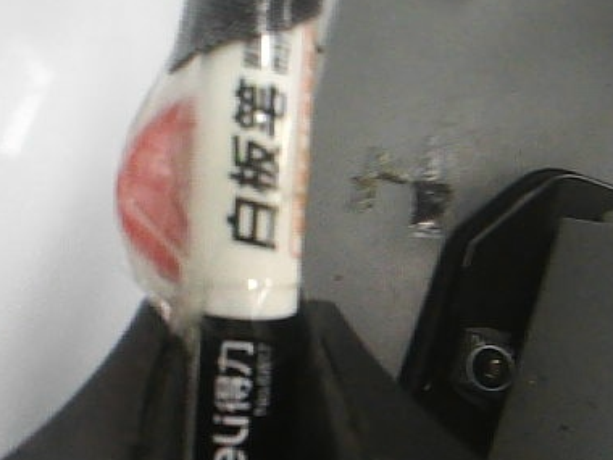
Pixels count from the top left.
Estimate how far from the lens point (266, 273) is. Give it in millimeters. roughly 105 mm
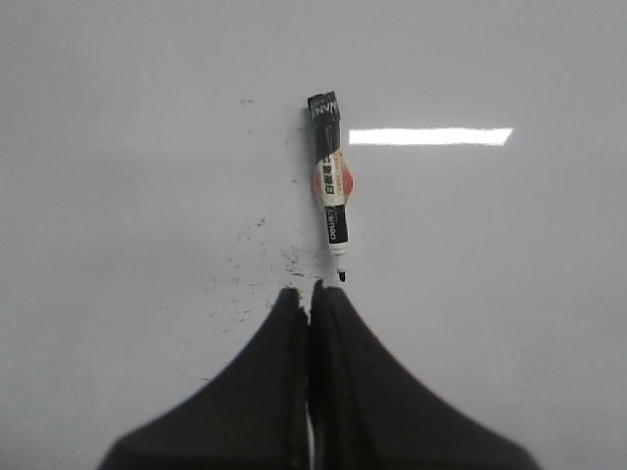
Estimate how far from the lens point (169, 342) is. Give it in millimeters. roughly 384 mm
